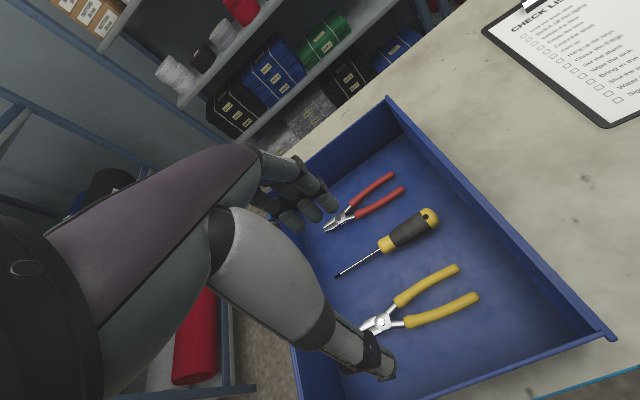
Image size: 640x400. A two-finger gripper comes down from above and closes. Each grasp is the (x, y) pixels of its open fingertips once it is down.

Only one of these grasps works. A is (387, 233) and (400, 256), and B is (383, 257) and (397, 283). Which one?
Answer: A

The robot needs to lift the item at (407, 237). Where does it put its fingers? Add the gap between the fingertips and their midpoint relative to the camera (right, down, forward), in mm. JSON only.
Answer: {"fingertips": [[390, 229], [418, 251]], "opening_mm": 61, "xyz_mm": [135, 64, 425]}

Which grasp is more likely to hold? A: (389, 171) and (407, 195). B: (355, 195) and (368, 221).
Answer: B

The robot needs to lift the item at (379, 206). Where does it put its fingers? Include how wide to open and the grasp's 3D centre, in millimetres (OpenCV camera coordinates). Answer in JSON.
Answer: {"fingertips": [[352, 193], [371, 225]], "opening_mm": 88, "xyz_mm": [79, 16, 506]}

